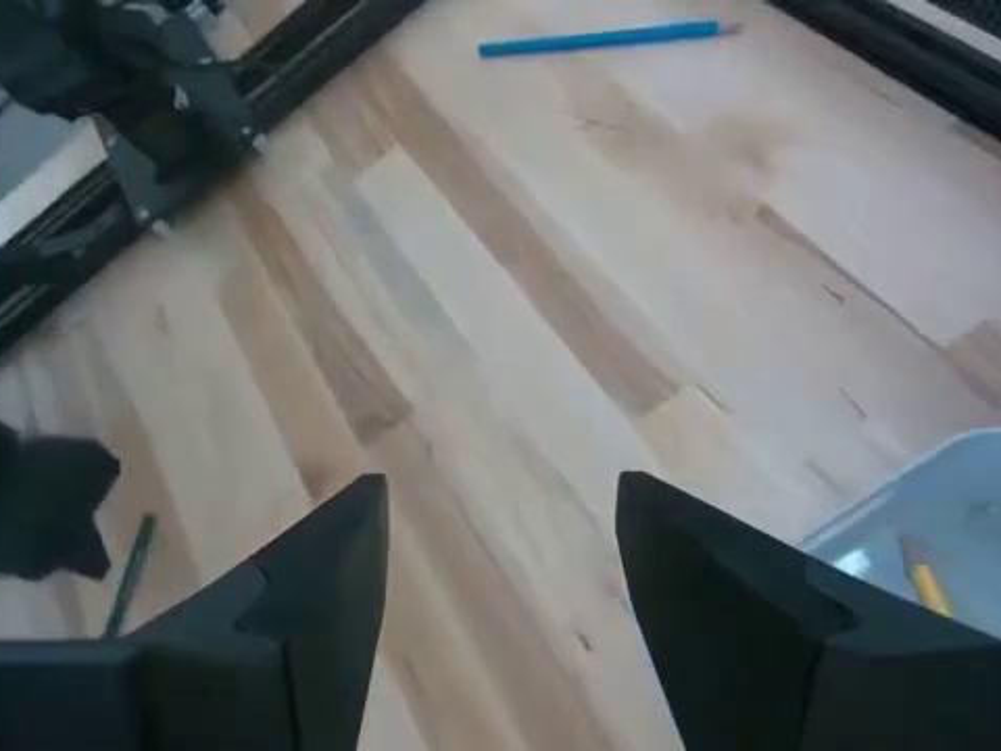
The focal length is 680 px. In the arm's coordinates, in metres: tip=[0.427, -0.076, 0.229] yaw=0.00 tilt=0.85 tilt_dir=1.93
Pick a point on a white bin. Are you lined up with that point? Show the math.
White bin: pixel (999, 501)
Going straight down, the gripper lands at: (650, 616)
Gap right in the image ≈ 0.137 m
Gap up in the image ≈ 0.034 m
Image right, in the arm's axes = (cos(yaw), sin(yaw)) = (cos(0.00), sin(0.00)) = (1.000, 0.000)
Image up, in the arm's axes = (-sin(yaw), cos(yaw)) = (0.000, 1.000)
Move = gap right * image right + gap up * image up = 0.137 * (1.000, 0.000) + 0.034 * (0.000, 1.000) = (0.137, 0.034) m
Target = tip + move = (0.427, -0.076) + (0.137, 0.034) = (0.564, -0.042) m
Distance to move = sqrt(0.137^2 + 0.034^2) = 0.141 m
Lined up (within 0.02 m)? 0.141 >= 0.02, so no
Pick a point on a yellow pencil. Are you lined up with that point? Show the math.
Yellow pencil: pixel (916, 551)
Going straight down, the gripper lands at: (650, 616)
Gap right in the image ≈ 0.112 m
Gap up in the image ≈ 0.022 m
Image right, in the arm's axes = (cos(yaw), sin(yaw)) = (cos(0.00), sin(0.00)) = (1.000, 0.000)
Image up, in the arm's axes = (-sin(yaw), cos(yaw)) = (0.000, 1.000)
Move = gap right * image right + gap up * image up = 0.112 * (1.000, 0.000) + 0.022 * (0.000, 1.000) = (0.112, 0.022) m
Target = tip + move = (0.427, -0.076) + (0.112, 0.022) = (0.539, -0.054) m
Distance to move = sqrt(0.112^2 + 0.022^2) = 0.114 m
Lined up (within 0.02 m)? 0.114 >= 0.02, so no
